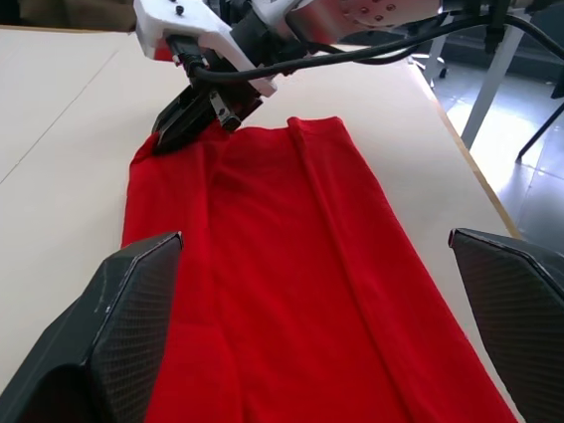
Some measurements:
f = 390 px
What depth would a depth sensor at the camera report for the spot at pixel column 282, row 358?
roughly 20.4 centimeters

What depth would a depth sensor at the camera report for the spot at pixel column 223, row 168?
roughly 32.3 centimeters

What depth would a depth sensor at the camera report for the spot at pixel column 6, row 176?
roughly 31.4 centimeters

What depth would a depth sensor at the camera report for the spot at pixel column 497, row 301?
roughly 8.1 centimeters

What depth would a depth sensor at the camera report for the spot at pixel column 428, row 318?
roughly 22.8 centimeters

